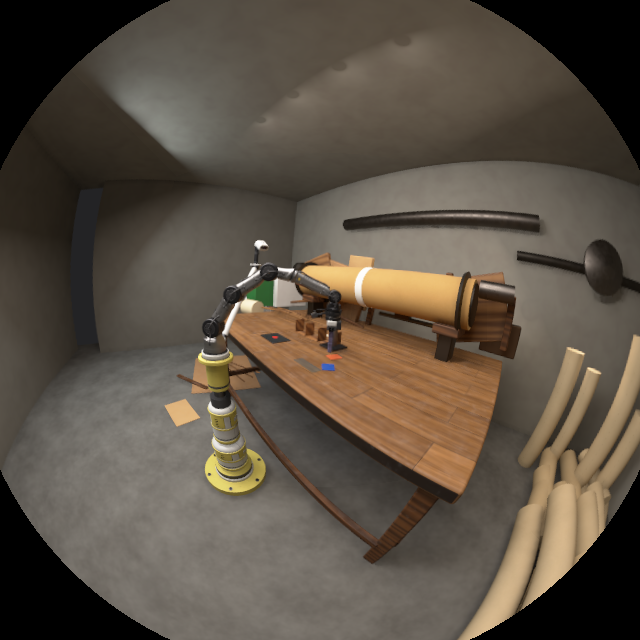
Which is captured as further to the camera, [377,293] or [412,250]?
[412,250]

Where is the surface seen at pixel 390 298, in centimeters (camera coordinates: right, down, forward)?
(44.9, -13.7, 130.2)

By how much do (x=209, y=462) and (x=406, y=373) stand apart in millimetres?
1375

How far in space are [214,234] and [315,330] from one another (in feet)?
9.308

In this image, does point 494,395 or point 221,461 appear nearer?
point 494,395

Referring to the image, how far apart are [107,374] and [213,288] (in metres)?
2.286

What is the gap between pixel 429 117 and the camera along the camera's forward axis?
106.9cm

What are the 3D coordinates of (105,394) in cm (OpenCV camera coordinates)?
(-236.9, 82.3, 138.5)

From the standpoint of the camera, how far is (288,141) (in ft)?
5.912

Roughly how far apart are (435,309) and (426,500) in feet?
3.139

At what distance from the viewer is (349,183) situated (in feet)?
9.565

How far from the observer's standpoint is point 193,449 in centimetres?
119.9

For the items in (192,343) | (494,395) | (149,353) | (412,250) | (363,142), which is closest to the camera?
(494,395)

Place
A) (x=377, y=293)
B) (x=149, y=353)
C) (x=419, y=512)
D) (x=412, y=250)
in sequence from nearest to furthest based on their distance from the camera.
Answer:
(x=419, y=512), (x=377, y=293), (x=412, y=250), (x=149, y=353)

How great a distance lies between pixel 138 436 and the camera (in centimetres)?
110.2

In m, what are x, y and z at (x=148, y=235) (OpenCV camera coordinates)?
(-2.731, -1.346, 2.427)

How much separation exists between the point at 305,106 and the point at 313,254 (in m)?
2.649

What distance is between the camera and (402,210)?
7.648 ft

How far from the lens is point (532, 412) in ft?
4.092

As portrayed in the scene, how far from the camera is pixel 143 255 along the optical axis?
2455 millimetres

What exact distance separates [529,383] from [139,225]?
5.475 metres

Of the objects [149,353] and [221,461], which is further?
[149,353]

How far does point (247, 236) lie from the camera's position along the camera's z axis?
357.4 centimetres
